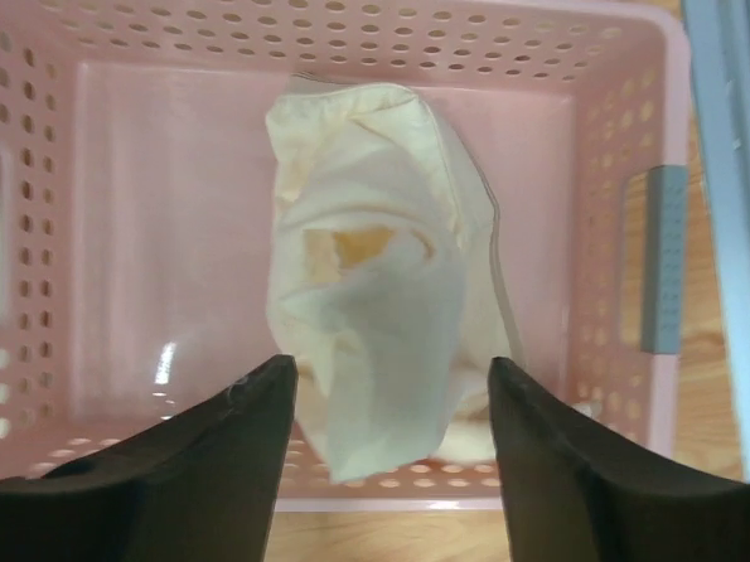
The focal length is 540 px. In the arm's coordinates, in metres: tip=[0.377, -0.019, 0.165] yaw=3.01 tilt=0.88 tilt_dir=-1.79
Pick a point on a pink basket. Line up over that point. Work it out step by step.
Pink basket: pixel (116, 93)
Going straight down, the gripper lands at: (384, 354)
Offset right in the image ≈ -0.134 m
Offset up in the image ≈ 0.126 m
Image right, in the arm's axes = (cos(yaw), sin(yaw)) = (cos(3.01), sin(3.01)) = (-0.991, 0.131)
Image up, in the arm's axes = (-sin(yaw), cos(yaw)) = (-0.131, -0.991)
Move = offset right · image right + offset up · image up = -0.134 · (-0.991, 0.131) + 0.126 · (-0.131, -0.991) = (0.116, -0.142) m
Goal = tip + move = (0.377, -0.019) + (0.116, -0.142) = (0.493, -0.161) m
Distance to move = √(0.116² + (-0.142)²) = 0.183 m
Lined up before the move (within 0.02 m)? 0.183 ≥ 0.02, so no
